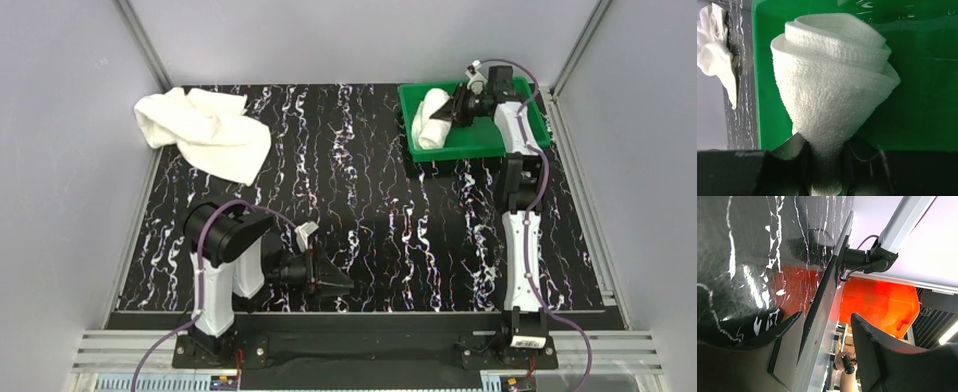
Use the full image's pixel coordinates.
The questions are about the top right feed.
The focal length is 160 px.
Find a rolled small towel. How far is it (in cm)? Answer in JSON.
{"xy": [831, 89], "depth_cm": 7.5}
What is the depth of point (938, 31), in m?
0.10
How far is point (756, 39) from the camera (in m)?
0.20
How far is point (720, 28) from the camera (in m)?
0.54
